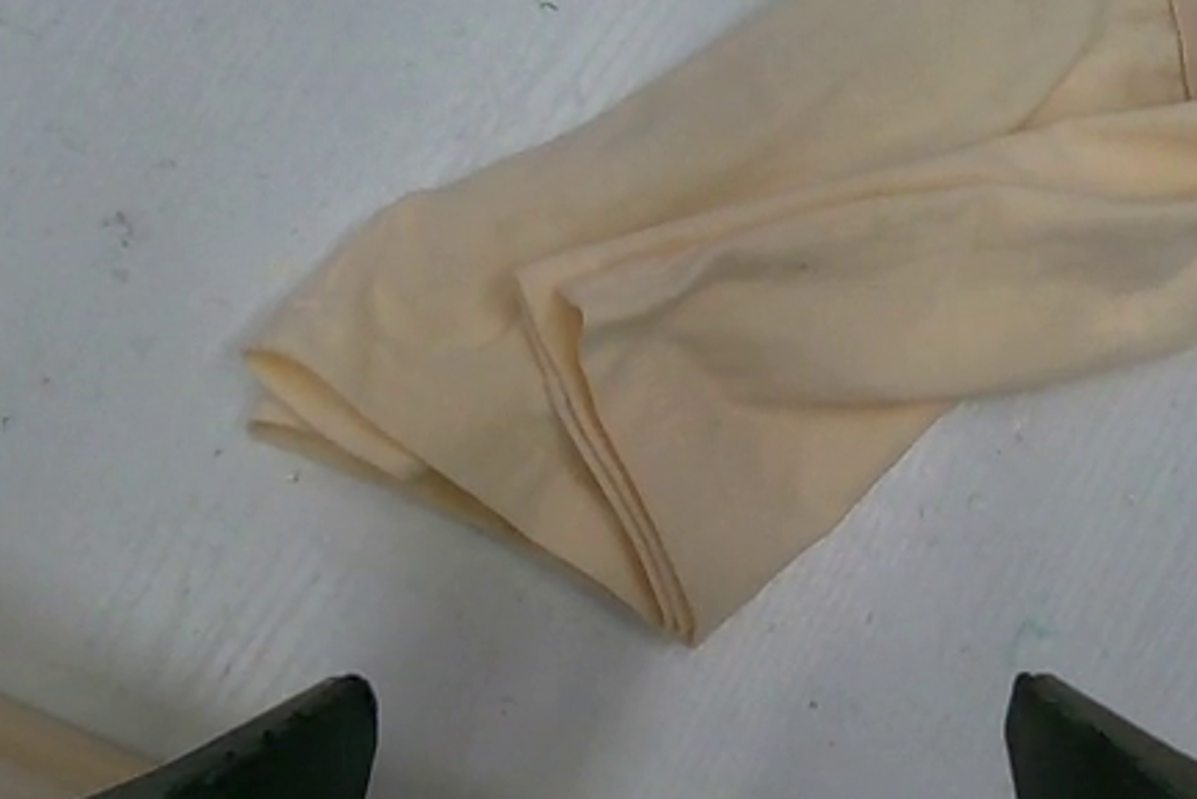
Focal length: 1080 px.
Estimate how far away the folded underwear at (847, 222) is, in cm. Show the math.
Physical size: about 9.4 cm
Edges: (732, 30), (955, 402)
Size in the image = sqrt((955 - 732)^2 + (402 - 30)^2) = 434 px
Distance = focal length * physical size / size in the image = 1080 * 9.4 / 434 = 23.4 cm
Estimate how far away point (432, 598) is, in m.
0.224
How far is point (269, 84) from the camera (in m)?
0.213
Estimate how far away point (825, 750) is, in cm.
24.7
